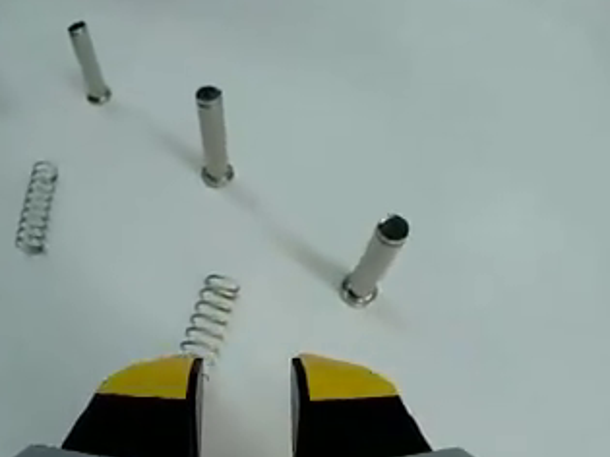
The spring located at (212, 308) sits 17.5cm from the camera.
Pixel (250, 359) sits 16.5cm from the camera.
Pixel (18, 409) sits 13.6cm from the camera.
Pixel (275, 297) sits 18.1cm from the camera.
